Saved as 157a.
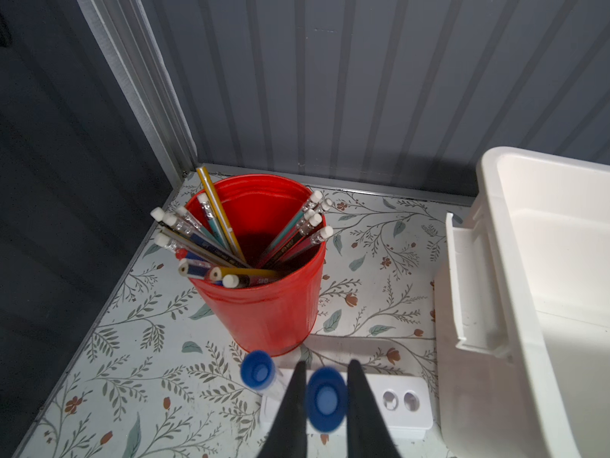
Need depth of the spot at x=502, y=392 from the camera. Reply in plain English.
It's 14.6 cm away.

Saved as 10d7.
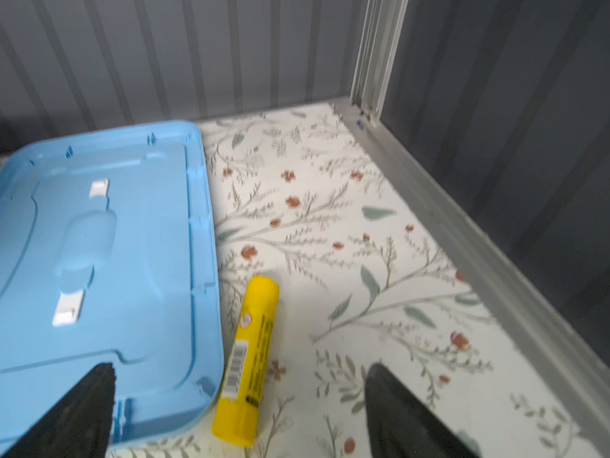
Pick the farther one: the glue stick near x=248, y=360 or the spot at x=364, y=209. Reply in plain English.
The spot at x=364, y=209, by depth.

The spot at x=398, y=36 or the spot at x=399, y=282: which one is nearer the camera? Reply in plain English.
That's the spot at x=399, y=282.

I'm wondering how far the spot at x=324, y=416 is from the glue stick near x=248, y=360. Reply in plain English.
Close to 5.6 cm.

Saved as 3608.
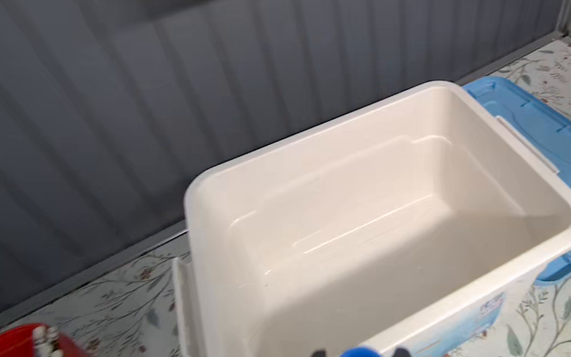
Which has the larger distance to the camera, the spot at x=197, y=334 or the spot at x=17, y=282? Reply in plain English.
It would be the spot at x=17, y=282.

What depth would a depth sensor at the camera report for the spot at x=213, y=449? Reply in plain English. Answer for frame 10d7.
Estimated at 18.3 cm.

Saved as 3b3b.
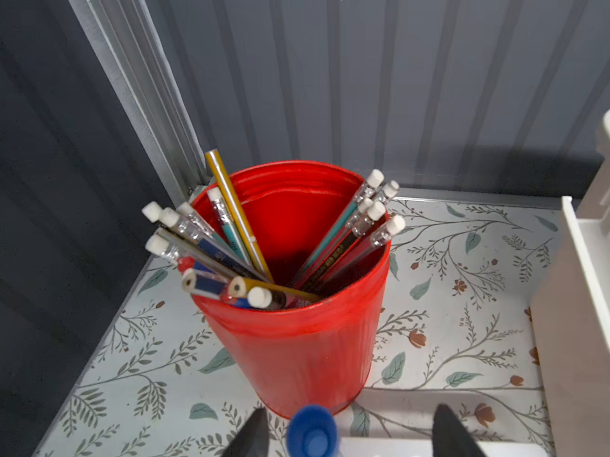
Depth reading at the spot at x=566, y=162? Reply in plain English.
35.7 cm from the camera.

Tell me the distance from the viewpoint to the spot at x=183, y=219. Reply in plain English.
It's 15.4 cm away.

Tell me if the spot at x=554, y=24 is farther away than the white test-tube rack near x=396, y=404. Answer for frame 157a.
yes

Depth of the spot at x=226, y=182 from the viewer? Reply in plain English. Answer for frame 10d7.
About 33.0 cm.

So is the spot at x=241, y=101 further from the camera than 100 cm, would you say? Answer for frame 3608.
no

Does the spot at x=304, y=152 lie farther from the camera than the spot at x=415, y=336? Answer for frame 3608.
yes

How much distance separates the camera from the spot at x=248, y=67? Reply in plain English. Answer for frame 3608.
55.1 cm.

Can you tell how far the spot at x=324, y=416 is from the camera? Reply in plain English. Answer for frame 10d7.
Around 20.3 cm.

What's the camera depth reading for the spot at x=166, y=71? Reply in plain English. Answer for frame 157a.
Maybe 37.8 cm.

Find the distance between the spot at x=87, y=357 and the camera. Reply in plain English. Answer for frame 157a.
The camera is 28.6 cm from the spot at x=87, y=357.

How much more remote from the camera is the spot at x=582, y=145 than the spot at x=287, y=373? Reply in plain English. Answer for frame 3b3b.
It's 17.0 cm farther away.

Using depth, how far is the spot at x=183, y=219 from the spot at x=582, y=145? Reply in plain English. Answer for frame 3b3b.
That's roughly 44.2 cm.

